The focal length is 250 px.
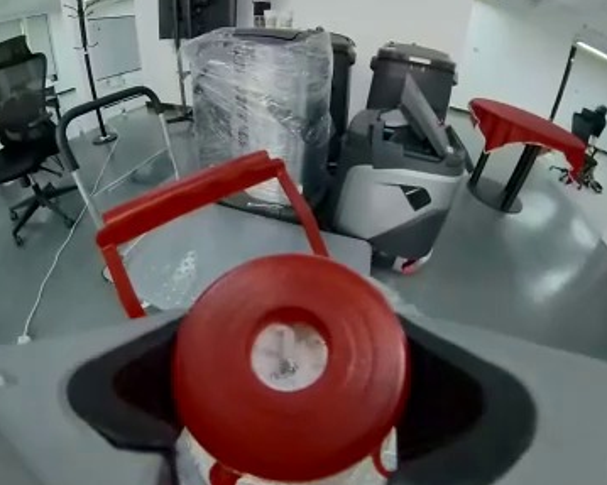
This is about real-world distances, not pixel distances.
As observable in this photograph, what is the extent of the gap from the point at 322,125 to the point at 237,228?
68.1cm

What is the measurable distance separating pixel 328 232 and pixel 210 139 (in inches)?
30.55

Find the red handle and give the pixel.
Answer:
[200,198]

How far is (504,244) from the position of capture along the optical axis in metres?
1.61

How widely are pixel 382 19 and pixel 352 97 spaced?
0.80 m

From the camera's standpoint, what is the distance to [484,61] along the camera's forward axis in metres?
3.45

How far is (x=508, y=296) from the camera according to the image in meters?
1.29

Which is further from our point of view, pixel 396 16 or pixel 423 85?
pixel 396 16

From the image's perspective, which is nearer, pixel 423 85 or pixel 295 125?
pixel 295 125

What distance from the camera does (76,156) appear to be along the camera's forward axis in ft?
6.54

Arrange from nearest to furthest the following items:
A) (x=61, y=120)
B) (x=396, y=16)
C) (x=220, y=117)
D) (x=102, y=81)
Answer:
(x=61, y=120) < (x=220, y=117) < (x=396, y=16) < (x=102, y=81)

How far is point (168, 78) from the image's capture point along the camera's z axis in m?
2.71

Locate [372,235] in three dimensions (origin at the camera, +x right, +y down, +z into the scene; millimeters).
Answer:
(341, -28, 1250)

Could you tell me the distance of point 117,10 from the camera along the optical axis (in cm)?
345.2

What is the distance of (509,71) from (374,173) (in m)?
5.14

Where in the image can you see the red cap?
(289, 367)

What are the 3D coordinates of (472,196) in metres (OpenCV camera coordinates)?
(1.499, -0.349, 2.023)

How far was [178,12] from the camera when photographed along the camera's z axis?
5.703 ft

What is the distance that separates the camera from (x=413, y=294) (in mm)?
1290
